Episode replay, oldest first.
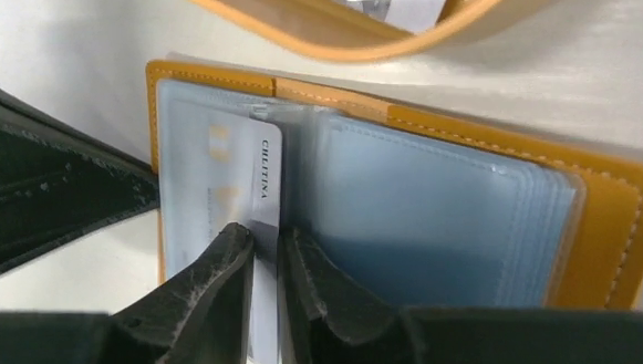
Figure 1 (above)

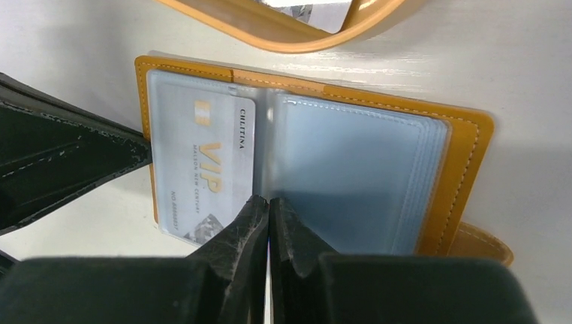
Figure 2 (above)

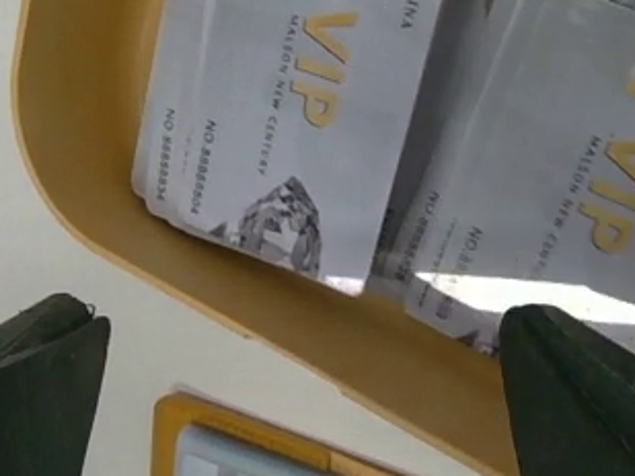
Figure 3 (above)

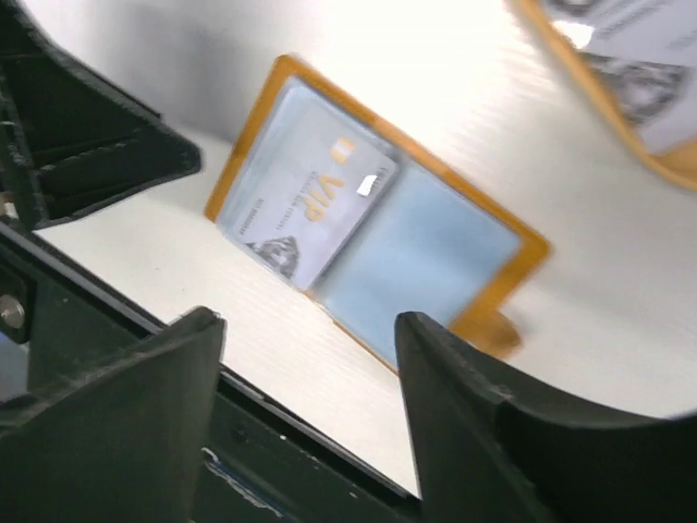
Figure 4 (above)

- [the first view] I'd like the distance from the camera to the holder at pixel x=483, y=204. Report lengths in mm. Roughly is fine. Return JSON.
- {"answer_mm": 111}
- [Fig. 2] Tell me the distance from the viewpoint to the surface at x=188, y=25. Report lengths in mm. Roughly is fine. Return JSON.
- {"answer_mm": 149}
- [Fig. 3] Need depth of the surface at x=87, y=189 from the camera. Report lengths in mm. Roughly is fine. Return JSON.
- {"answer_mm": 233}
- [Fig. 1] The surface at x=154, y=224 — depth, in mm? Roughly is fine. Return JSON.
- {"answer_mm": 204}
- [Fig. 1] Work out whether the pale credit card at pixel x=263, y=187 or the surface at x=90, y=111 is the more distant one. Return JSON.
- {"answer": "surface at x=90, y=111"}
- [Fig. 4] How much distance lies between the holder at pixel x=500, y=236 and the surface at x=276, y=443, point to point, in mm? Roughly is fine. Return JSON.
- {"answer_mm": 202}
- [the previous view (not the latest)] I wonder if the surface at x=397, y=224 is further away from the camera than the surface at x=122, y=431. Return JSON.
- {"answer": false}
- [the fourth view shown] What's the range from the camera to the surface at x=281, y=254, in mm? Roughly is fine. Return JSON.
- {"answer_mm": 269}
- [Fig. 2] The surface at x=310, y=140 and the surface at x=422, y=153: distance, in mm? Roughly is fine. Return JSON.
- {"answer_mm": 41}
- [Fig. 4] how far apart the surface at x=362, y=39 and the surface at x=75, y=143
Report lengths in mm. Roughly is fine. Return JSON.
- {"answer_mm": 134}
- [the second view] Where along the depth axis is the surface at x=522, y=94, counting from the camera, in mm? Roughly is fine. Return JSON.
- {"answer_mm": 104}
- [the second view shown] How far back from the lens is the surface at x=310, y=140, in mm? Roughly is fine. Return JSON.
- {"answer_mm": 130}
